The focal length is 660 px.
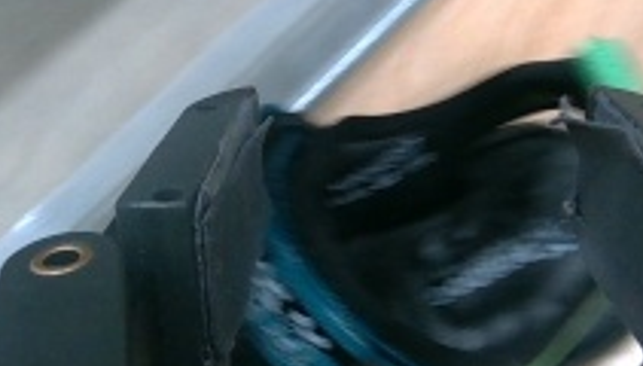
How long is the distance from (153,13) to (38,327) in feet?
0.613

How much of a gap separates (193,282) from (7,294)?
1.9cm

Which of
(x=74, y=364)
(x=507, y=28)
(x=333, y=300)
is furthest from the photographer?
(x=507, y=28)

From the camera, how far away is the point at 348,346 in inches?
5.30

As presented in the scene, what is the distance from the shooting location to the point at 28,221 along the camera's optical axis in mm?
215

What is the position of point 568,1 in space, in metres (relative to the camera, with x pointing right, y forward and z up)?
(0.088, 0.226, 0.064)

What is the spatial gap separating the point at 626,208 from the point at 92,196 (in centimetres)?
17.0

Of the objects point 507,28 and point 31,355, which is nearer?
point 31,355

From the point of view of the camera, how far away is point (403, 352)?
139mm

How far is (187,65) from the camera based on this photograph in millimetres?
228

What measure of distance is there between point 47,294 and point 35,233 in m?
0.155

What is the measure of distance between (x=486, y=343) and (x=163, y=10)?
162mm

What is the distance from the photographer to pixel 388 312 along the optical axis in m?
0.140

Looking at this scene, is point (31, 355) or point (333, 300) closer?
point (31, 355)

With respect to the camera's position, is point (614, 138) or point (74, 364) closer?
point (74, 364)

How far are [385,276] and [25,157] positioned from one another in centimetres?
13.9

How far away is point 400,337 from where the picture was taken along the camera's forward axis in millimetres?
140

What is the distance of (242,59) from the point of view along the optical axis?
0.227 meters

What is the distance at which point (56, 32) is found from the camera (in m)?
0.235

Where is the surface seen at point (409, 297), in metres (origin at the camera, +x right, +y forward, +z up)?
(0.019, 0.143, -0.025)

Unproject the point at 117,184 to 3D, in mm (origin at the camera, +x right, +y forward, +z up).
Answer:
(-64, 217, 0)

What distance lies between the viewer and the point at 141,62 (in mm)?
230

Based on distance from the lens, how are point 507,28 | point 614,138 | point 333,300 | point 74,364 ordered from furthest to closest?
point 507,28
point 333,300
point 614,138
point 74,364
